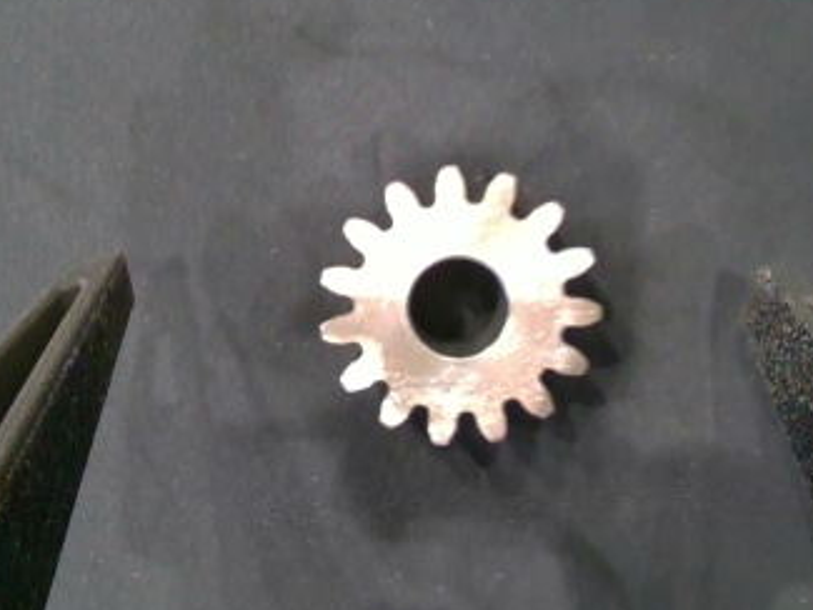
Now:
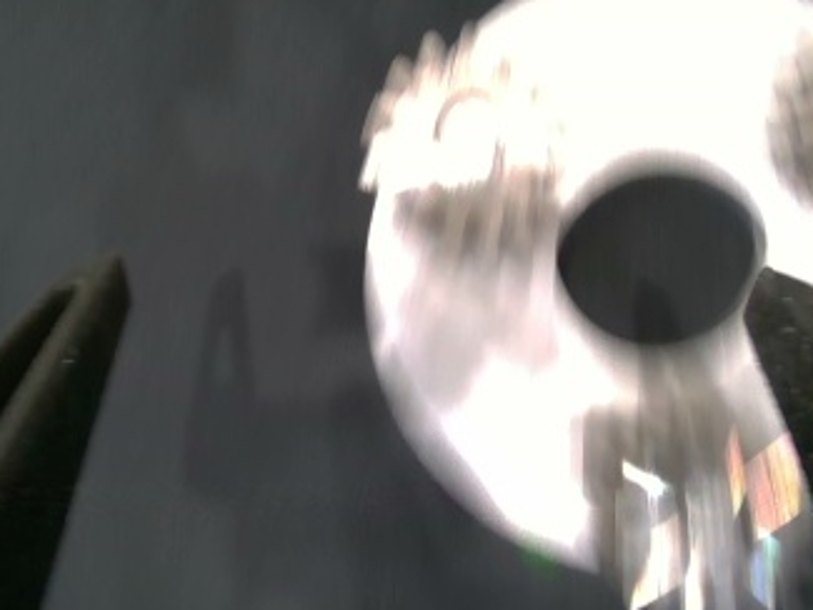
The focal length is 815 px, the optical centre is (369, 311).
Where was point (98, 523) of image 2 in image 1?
[459, 523]
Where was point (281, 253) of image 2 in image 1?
[788, 196]
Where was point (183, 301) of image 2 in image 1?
[638, 241]
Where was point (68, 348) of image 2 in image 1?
on the gripper
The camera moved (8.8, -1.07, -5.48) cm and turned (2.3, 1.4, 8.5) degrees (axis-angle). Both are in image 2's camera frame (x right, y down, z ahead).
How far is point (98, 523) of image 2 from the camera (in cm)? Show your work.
Match in image 1: (459, 523)
Lens distortion: small
Corrected for the turn = (459, 523) rotated by (-2.3, -1.4, -8.5) degrees = (473, 543)
Parallax in x = 473 - 98 = 375 px
Pixels from centre = 473 - 369 = 104 px
Depth = (focal length * move right - pixels from centre * move ahead) / parallax = (815 * 8.8 - 104 * (-5.48)) / 375 = (7172 - (-569.92)) / 375 = 7741.92 / 375 = 20.6 cm
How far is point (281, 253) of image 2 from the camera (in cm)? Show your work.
Match in image 1: (788, 196)
Lens distortion: small
Corrected for the turn = (788, 196) rotated by (-2.3, -1.4, -8.5) degrees = (742, 172)
Parallax in x = 742 - 281 = 461 px
Pixels from centre = 742 - 369 = 373 px
Depth = (focal length * move right - pixels from centre * move ahead) / parallax = (815 * 8.8 - 373 * (-5.48)) / 461 = (7172 - (-2044.04)) / 461 = 9216.04 / 461 = 20.0 cm
